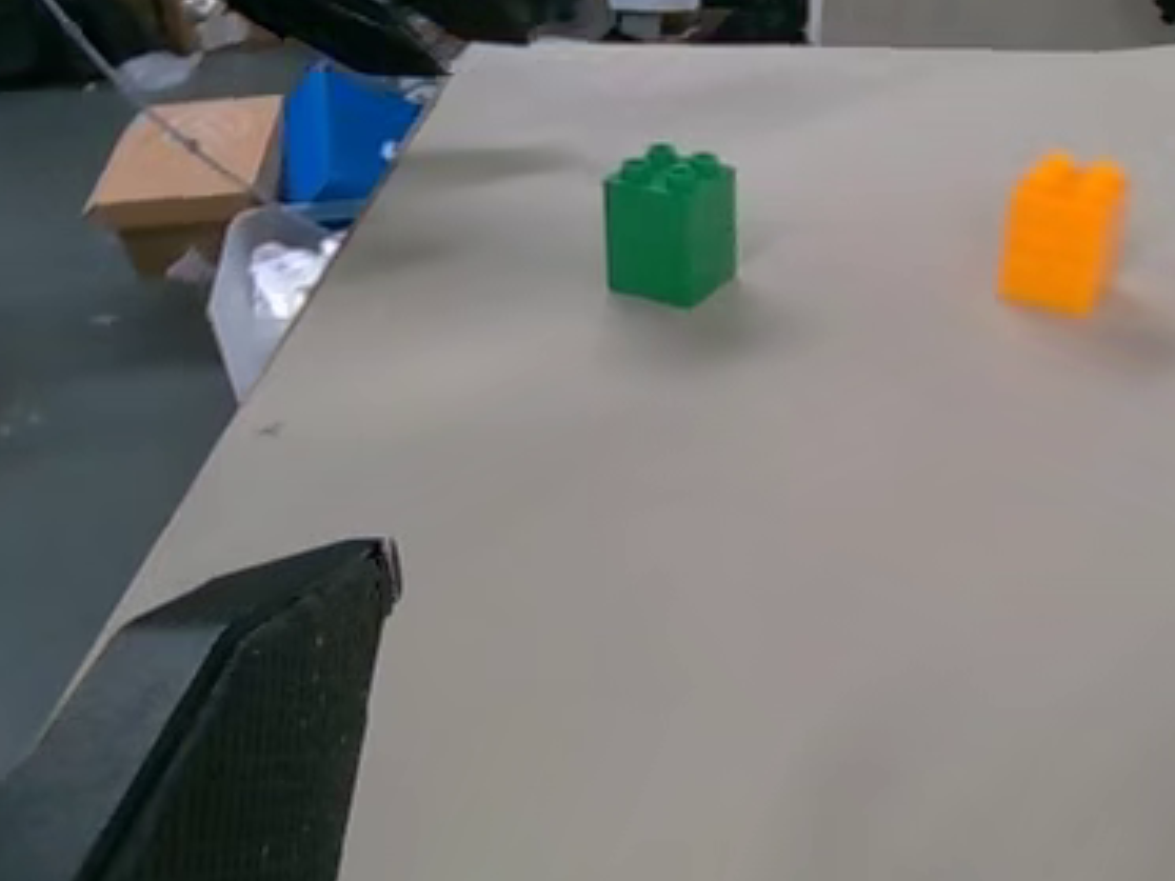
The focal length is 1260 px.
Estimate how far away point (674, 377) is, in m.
0.357
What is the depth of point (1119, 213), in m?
0.394
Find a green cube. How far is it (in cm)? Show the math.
Location: (671, 228)
Endpoints: (671, 143), (671, 304)
Size in the image = 304 - 143 = 161 px
Actual size ≈ 4.9 cm
Depth = focal length × actual size / size in the image = 1260 × 4.9 / 161 = 38.3 cm
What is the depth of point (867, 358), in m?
0.366
